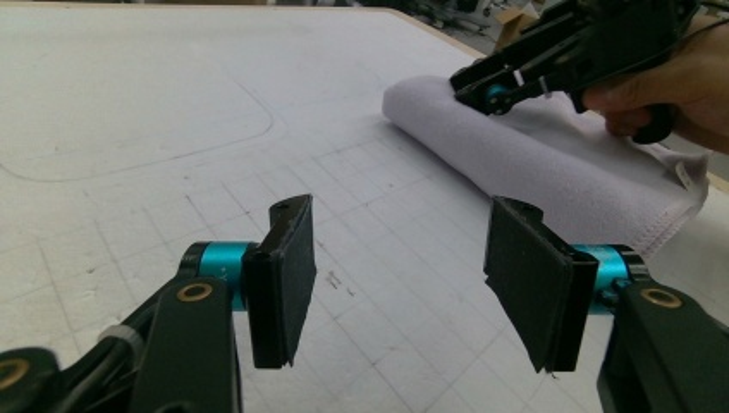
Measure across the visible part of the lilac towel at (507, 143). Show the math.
Physical size ≈ 19.5 cm
Endpoints: (386, 91), (686, 220)
Apparent size = √((686 − 386)² + (220 − 91)²) = 327 px
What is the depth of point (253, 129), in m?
0.240
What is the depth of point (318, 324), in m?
0.149
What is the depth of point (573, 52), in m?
0.218
